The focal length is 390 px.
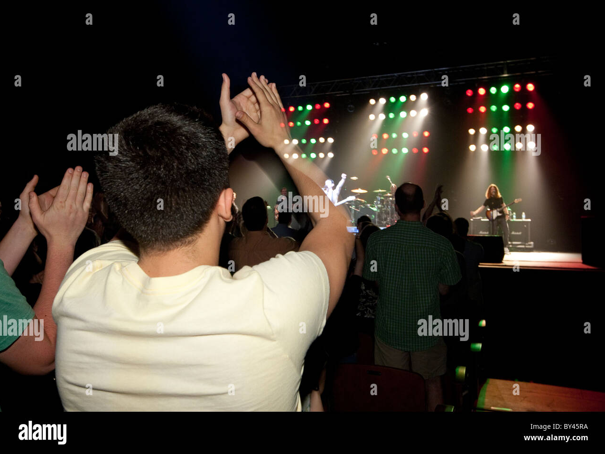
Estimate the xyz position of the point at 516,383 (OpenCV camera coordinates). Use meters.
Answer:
(1.35, 0.99, 2.44)

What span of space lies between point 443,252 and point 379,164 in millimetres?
9371

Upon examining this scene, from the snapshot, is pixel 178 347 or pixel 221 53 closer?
pixel 178 347

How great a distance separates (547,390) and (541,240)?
1033 centimetres

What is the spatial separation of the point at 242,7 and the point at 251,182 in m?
7.81

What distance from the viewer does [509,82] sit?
27.3 feet

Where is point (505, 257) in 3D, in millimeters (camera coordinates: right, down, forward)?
(4538, 686, 8624)

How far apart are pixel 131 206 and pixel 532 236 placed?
1257 cm

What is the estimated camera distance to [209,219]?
864mm

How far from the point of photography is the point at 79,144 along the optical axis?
5401 mm

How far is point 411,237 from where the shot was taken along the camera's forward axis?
116 inches

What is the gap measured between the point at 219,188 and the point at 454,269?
8.24ft

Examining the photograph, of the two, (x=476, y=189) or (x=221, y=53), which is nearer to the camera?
(x=221, y=53)

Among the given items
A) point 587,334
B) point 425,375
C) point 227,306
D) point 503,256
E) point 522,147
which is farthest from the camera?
point 522,147

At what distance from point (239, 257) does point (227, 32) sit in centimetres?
366

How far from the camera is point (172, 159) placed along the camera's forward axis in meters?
0.79

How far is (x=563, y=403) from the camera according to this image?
7.25ft

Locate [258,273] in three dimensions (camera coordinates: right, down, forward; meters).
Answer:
(-0.09, 0.09, 0.79)

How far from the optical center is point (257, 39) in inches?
225

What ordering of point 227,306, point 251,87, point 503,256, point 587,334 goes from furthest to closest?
point 503,256, point 587,334, point 251,87, point 227,306

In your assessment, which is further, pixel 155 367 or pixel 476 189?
pixel 476 189

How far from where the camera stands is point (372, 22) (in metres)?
5.70

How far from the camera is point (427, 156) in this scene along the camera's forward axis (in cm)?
1146
